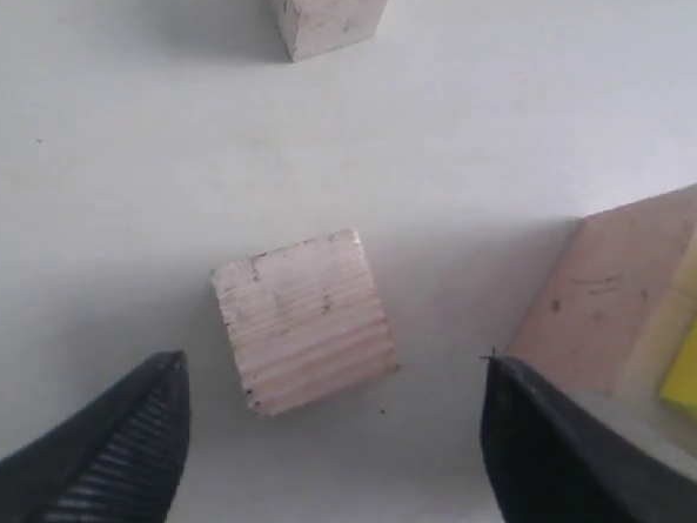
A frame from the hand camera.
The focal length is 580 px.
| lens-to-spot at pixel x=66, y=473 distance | 73 mm |
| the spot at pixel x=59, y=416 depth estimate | 218 mm |
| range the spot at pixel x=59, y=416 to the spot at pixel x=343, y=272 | 122 mm |
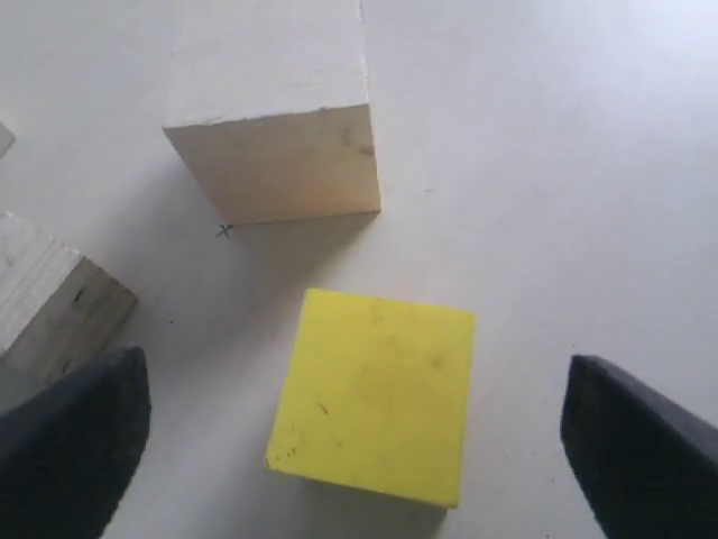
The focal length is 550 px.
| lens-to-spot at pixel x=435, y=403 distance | 167 mm |
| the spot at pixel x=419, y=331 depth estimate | 176 mm |
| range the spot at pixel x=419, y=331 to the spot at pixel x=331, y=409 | 36 mm |
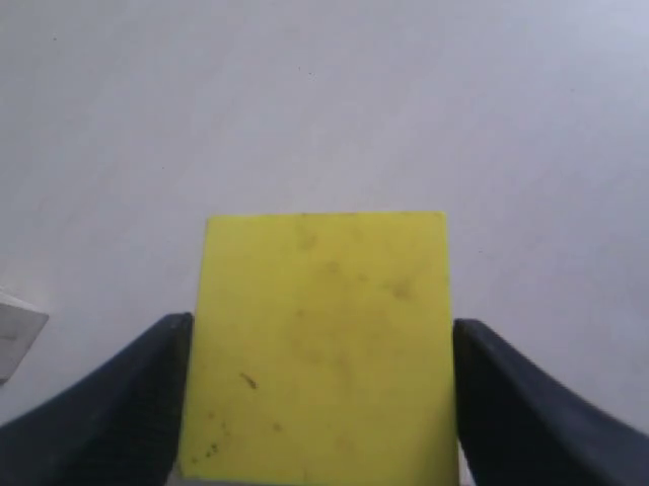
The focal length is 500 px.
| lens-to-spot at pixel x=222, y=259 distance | 118 mm |
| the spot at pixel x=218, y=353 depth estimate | 110 mm |
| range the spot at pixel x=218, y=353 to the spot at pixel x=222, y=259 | 22 mm |
